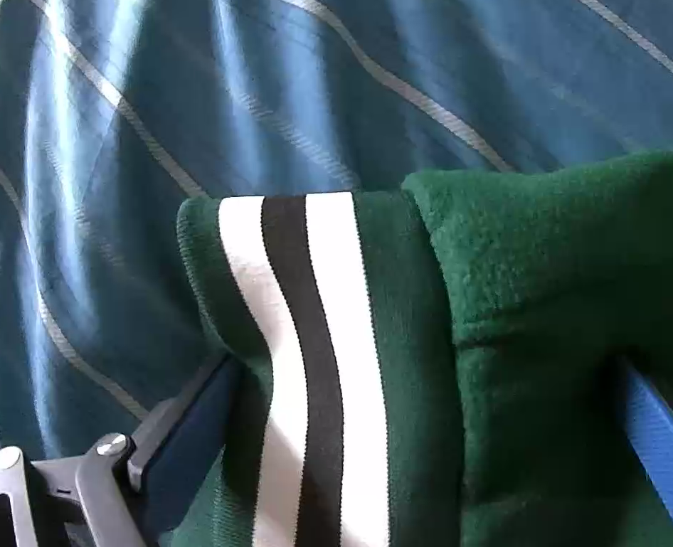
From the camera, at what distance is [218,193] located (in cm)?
11.6

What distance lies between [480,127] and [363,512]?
0.100 meters

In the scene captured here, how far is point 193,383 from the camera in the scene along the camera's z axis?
0.101m

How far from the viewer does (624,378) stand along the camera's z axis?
8.4cm

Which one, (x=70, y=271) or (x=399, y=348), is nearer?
(x=399, y=348)

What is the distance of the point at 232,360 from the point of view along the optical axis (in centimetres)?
11.0

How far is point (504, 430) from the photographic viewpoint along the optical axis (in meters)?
0.090

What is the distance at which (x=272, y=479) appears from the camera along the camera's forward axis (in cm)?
10.0

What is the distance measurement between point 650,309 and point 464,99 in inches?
2.88

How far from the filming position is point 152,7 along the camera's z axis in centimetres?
12.0

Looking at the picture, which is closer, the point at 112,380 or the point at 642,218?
the point at 642,218

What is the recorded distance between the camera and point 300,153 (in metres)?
0.111

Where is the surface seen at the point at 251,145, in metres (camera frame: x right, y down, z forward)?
(-0.024, -0.034, 0.114)

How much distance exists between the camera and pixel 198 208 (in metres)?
0.106

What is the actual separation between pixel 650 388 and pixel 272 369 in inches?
3.54

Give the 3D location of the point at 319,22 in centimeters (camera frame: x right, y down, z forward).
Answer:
(-0.8, -7.2, 11.2)

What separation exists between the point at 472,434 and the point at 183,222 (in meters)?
0.085

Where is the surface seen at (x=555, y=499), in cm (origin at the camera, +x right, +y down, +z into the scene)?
(5.0, 5.8, 8.7)

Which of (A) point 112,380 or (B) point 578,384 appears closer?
(B) point 578,384

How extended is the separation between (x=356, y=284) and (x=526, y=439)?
5.4 centimetres

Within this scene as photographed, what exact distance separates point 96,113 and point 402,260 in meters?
0.109
